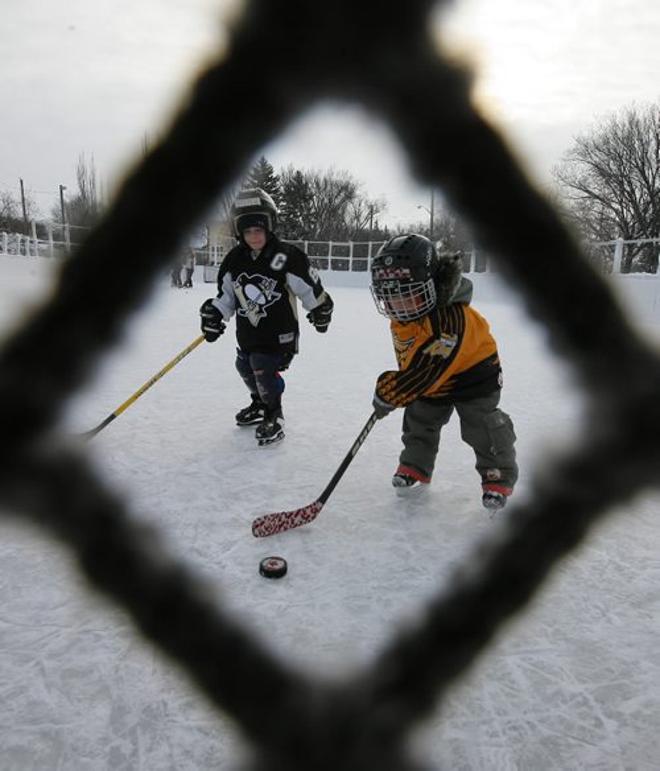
1. Estimate the camera's range to the wooden hockey stick at (314, 507). Answer in centimetres.
Approx. 255 centimetres.
2. which one is more distant the dark jacket or the black hockey helmet at (405, 277)
The dark jacket.
3. Determine the physical width of the black hockey helmet at (405, 277). Answer in centimetres.
Approx. 22 centimetres.
4. Does the width of the dark jacket exceed 20 centimetres? (yes/no)
Yes.
5. How far apart are the wooden hockey stick at (314, 507) and the child in yellow and black jersey at (440, 366) in real space, point to point? Answer in centimetres.
Approx. 65 centimetres.
6. Please tell me the depth of the snow pants at (473, 433) as seen from the camera. Answer in centimetres.
Approx. 276 centimetres.
7. teleop here, will the snow pants at (473, 433) fit between the pads at 80 centimetres open? (yes/no)
Yes.
